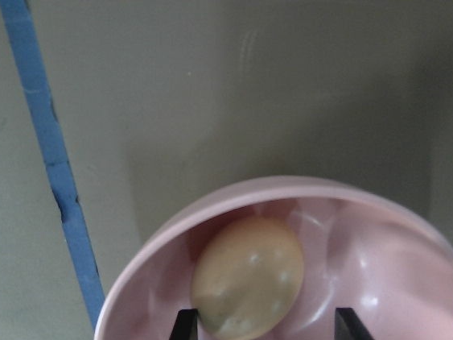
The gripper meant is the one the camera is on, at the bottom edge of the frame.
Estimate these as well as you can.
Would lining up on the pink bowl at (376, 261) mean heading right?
Yep
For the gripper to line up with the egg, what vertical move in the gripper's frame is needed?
Up 31 mm
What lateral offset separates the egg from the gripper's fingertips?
Left 8 mm
